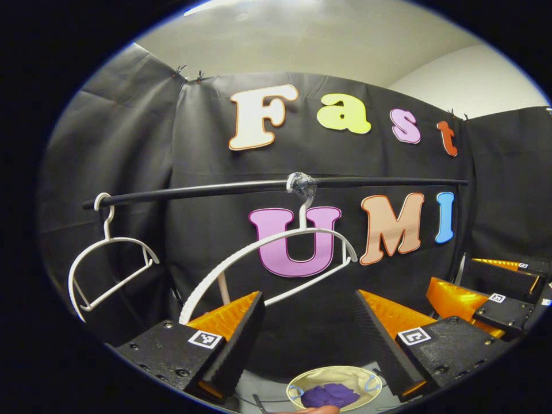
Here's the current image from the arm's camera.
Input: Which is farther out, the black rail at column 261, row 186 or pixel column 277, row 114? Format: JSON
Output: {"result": "pixel column 277, row 114"}
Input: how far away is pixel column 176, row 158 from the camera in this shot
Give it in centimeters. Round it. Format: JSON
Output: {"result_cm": 59}
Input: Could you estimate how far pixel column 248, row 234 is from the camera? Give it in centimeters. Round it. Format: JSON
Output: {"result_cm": 60}
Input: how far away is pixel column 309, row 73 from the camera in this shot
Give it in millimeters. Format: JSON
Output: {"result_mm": 611}
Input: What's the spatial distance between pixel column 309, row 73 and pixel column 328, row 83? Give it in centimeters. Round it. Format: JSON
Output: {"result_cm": 11}
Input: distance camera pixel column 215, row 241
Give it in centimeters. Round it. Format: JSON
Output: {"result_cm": 58}
